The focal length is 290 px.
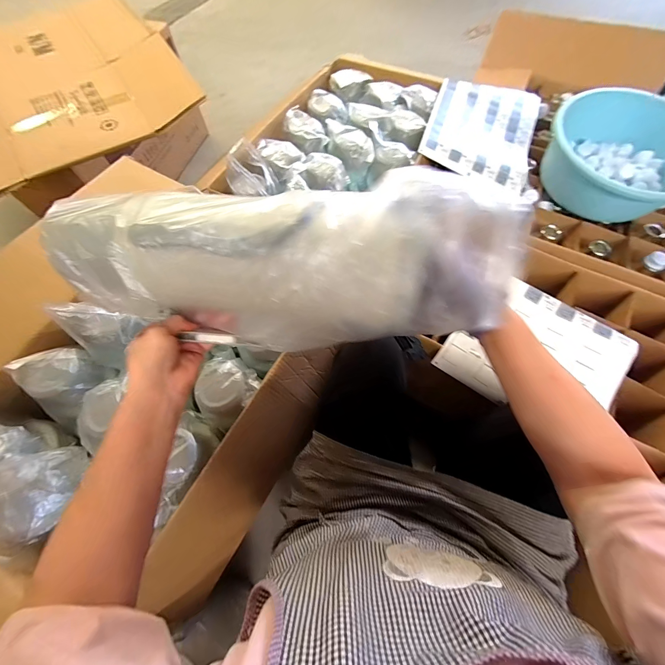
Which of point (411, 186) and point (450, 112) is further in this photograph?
point (450, 112)

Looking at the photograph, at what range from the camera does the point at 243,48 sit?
158.3 centimetres

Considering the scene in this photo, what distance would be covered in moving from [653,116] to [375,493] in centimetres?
108.7

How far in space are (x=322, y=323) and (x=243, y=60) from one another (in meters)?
2.037

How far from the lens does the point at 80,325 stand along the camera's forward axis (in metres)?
0.531

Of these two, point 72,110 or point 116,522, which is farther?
point 72,110

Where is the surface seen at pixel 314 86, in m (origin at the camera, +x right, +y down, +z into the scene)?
(-0.056, -0.794, 0.935)

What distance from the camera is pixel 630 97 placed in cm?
72.2

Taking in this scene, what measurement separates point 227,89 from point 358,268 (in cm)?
197.3

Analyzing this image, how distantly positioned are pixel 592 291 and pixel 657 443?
33.8cm

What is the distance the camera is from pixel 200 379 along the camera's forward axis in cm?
53.2

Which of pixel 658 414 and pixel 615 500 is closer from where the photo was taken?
pixel 615 500

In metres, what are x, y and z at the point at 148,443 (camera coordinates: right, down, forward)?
(-0.177, 0.107, 0.279)

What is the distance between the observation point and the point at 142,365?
0.283 m

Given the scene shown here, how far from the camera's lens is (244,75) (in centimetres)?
163.7

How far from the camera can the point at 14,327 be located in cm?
68.1

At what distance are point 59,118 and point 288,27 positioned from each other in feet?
4.860

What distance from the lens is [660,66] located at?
0.918m

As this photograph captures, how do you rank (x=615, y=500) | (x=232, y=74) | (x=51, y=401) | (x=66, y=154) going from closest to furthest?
1. (x=615, y=500)
2. (x=51, y=401)
3. (x=66, y=154)
4. (x=232, y=74)

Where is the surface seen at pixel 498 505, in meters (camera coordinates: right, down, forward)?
(0.236, 0.246, 0.412)

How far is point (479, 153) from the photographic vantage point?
0.801 metres

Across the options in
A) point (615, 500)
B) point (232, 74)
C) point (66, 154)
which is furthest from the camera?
point (232, 74)

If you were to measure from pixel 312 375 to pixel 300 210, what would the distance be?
1.381ft
